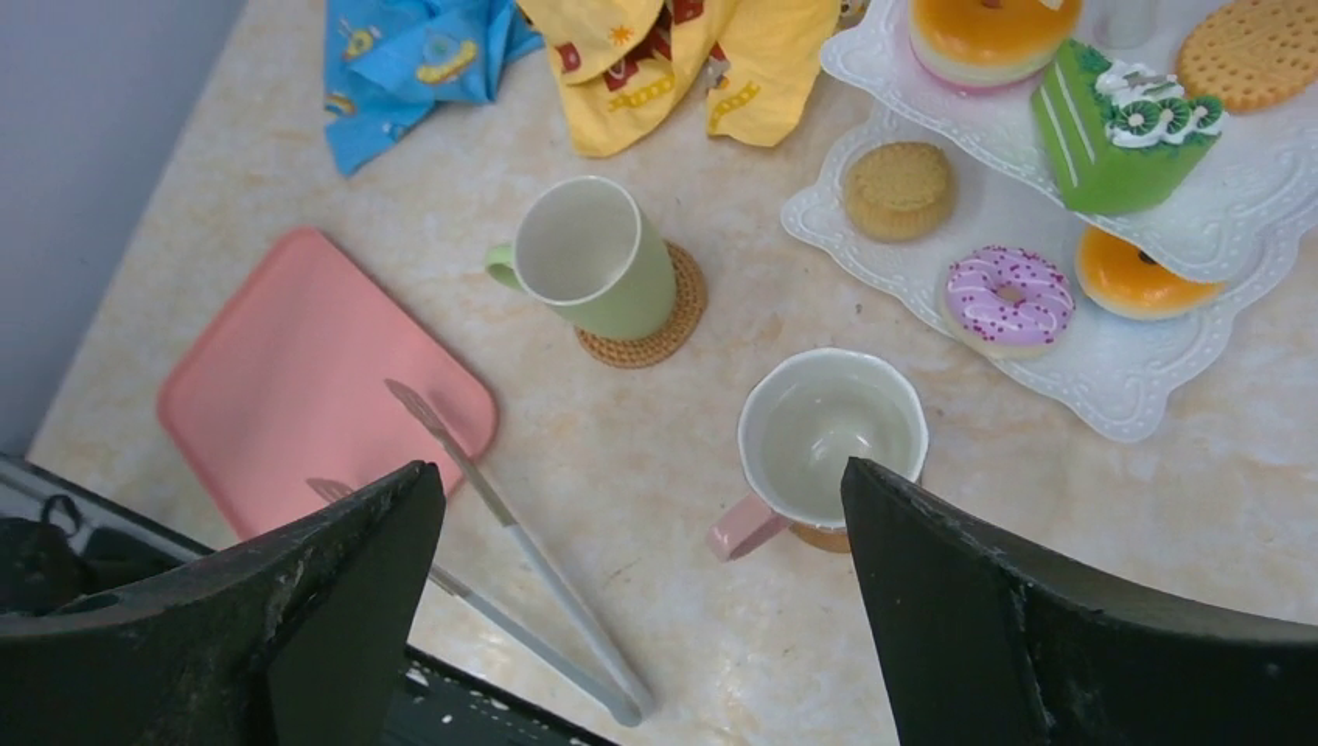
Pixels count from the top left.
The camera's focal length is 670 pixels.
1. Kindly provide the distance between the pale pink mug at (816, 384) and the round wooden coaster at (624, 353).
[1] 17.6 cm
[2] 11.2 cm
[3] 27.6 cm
1
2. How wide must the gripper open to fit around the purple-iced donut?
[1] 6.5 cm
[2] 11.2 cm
1
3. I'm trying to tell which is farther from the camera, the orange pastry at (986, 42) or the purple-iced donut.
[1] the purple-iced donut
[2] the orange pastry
1
